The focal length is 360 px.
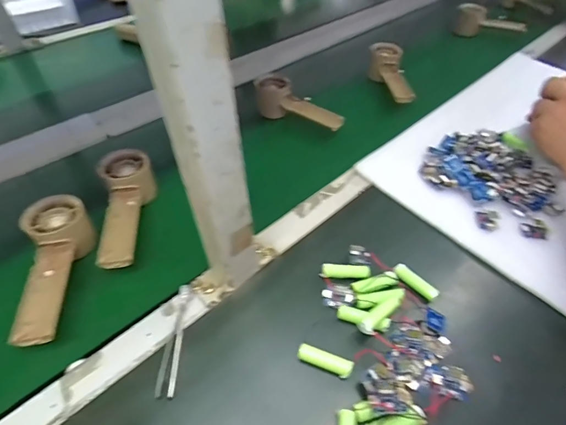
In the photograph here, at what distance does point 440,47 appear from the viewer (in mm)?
1182

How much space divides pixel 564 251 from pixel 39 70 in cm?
102.4

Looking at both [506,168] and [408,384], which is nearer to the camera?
[408,384]

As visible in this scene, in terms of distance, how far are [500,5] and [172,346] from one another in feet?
4.31

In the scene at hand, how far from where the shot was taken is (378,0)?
3.803ft

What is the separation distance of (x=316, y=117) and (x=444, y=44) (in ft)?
2.78

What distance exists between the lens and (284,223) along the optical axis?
1.458ft

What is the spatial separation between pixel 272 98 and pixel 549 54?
768 mm

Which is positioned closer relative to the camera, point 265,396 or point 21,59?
point 265,396

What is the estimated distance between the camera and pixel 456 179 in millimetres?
464

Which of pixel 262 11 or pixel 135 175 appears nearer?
pixel 135 175

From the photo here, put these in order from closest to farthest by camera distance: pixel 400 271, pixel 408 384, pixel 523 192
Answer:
pixel 408 384, pixel 400 271, pixel 523 192

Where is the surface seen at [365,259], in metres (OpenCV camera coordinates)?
(0.094, 0.053, 0.397)

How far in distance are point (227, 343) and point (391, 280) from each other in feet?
0.59

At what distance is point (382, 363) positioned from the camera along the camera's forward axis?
32.8 cm

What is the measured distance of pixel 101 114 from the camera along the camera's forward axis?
59.4 cm

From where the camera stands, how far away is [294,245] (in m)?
0.42

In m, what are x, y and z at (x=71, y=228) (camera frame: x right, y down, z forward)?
(-0.227, 0.017, 0.397)

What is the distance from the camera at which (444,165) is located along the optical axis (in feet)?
1.57

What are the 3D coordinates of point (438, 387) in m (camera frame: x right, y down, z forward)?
(0.142, 0.159, 0.316)

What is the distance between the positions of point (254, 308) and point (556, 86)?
0.46m

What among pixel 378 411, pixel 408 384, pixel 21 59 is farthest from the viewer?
pixel 21 59

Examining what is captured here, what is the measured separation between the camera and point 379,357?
329 millimetres
